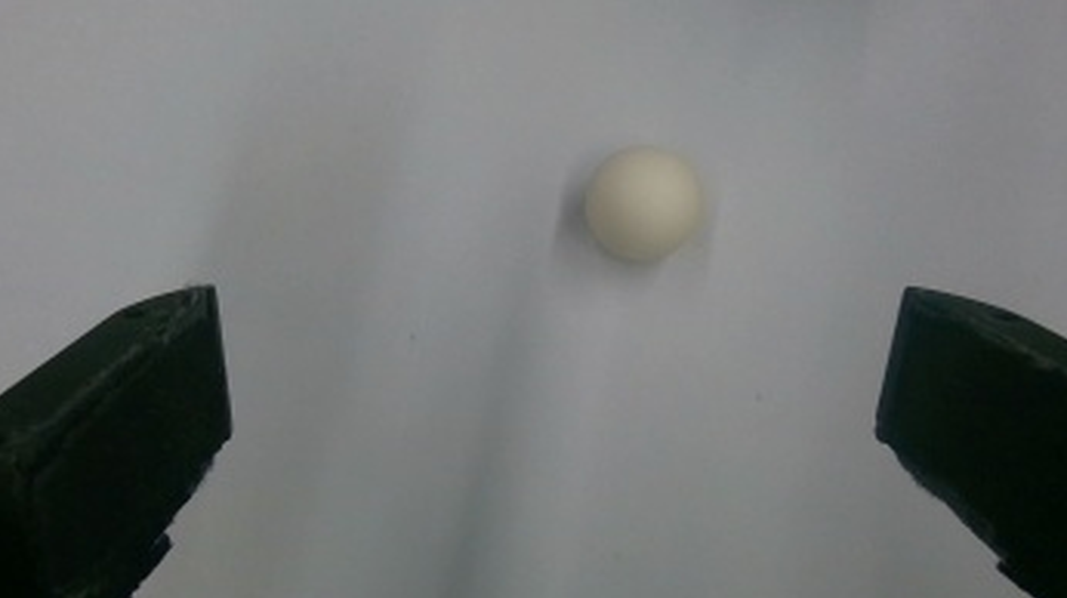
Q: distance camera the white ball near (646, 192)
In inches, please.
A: It's 8.7 inches away.
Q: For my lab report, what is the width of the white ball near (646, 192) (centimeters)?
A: I'd put it at 3.8 centimeters.
